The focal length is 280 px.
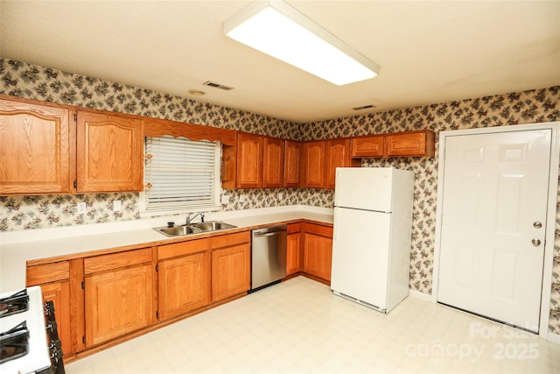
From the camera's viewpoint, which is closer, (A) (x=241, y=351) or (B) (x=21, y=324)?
(B) (x=21, y=324)

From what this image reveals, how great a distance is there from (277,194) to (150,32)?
3185 millimetres

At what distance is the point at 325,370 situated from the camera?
7.30 ft

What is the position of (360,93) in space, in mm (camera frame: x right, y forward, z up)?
(882, 3055, 1031)

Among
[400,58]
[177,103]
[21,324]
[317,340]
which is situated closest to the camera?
[21,324]

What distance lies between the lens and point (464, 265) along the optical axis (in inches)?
128

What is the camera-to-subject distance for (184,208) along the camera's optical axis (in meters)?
3.50

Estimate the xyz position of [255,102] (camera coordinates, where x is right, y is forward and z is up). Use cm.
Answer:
(-32, 356, 108)

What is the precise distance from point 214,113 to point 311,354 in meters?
2.99

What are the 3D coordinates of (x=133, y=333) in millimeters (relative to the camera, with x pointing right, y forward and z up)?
(-1353, 2561, -1349)

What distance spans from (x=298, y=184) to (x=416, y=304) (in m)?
2.32

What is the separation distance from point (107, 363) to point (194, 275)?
3.25 feet

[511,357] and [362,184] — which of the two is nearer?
[511,357]

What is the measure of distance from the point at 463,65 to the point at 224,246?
113 inches

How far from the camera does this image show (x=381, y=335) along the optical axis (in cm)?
272

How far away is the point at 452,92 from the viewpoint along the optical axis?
2912mm

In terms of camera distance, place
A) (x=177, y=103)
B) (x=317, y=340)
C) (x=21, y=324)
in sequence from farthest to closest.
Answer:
(x=177, y=103), (x=317, y=340), (x=21, y=324)

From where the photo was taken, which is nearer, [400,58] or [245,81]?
[400,58]

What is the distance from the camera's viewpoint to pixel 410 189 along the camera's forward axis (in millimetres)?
3514

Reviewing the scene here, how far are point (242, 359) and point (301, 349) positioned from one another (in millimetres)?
526

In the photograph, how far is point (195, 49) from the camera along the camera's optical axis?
204 centimetres

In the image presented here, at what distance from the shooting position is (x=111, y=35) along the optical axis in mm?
1850

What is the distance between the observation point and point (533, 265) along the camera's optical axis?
2799mm
